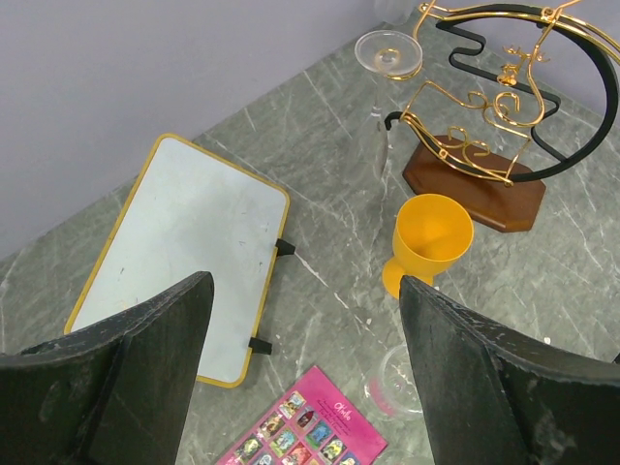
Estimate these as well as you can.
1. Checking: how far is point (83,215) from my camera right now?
62.5 cm
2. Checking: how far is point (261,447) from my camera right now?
46.0 cm
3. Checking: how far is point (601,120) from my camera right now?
69.1 cm
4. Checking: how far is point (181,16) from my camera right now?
52.6 cm
